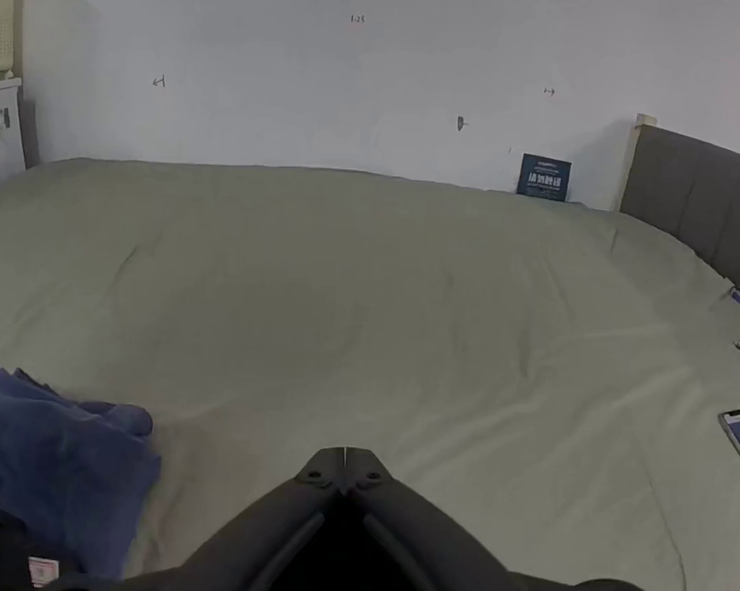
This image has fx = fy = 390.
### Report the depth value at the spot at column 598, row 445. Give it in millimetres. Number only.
308

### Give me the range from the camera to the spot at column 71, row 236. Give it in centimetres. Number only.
53.8

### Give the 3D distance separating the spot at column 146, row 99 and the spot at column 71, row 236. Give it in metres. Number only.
0.784

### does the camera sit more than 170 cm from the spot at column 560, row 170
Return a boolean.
false

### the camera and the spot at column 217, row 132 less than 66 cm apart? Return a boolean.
false

